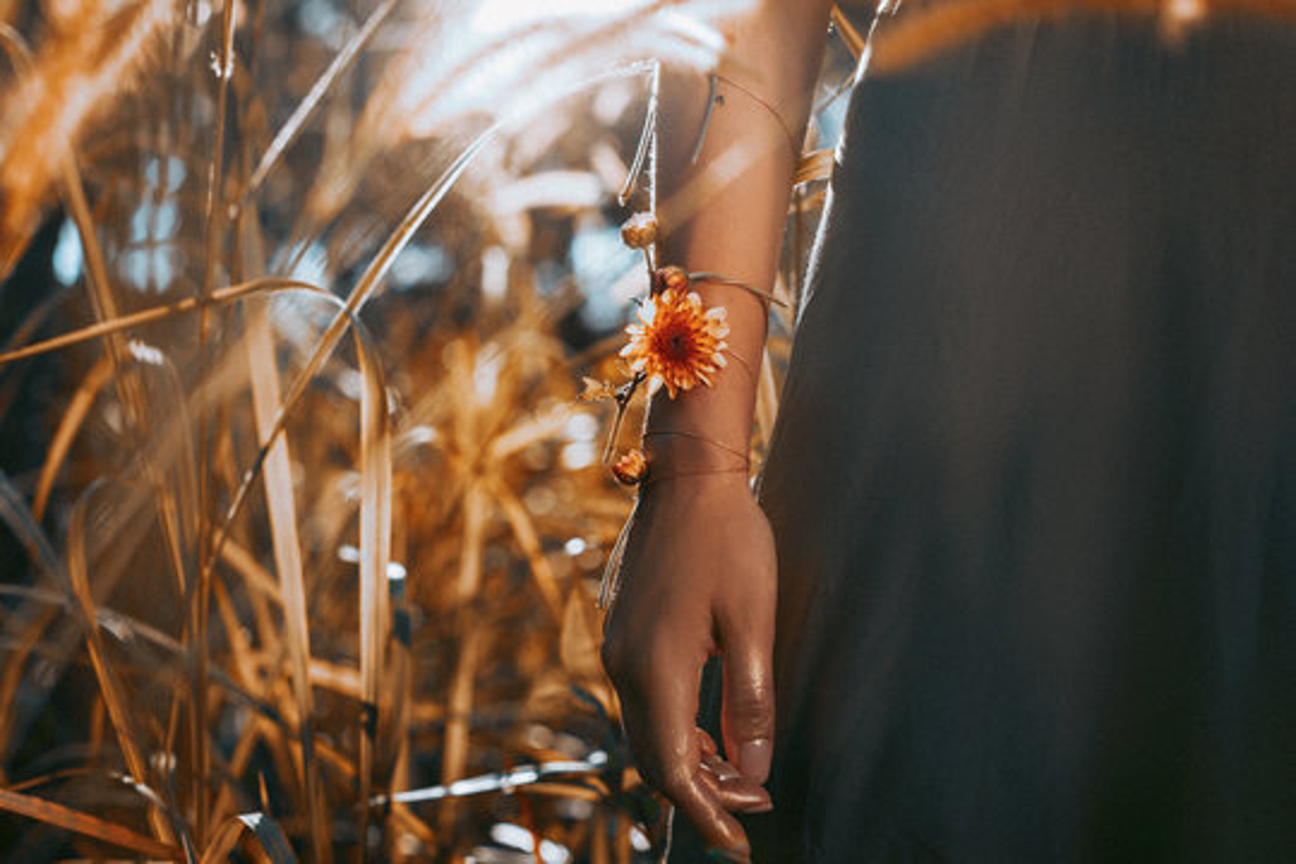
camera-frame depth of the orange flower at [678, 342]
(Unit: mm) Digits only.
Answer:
639
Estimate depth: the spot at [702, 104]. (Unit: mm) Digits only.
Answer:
656
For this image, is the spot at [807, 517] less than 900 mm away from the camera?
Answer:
yes
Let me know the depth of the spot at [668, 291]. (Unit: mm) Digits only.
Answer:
653
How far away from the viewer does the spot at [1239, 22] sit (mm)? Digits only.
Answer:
610
